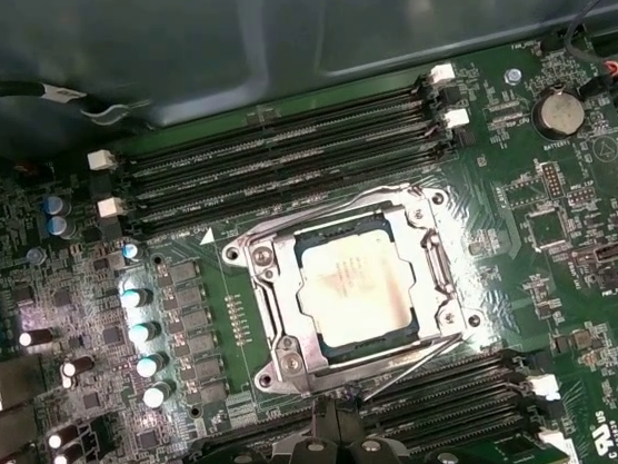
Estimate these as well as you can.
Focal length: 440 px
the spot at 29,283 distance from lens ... 18.9 cm
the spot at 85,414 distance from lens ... 18.3 cm
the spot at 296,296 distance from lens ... 18.7 cm
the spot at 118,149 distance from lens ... 19.8 cm
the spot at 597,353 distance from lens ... 19.5 cm
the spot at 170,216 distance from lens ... 19.4 cm
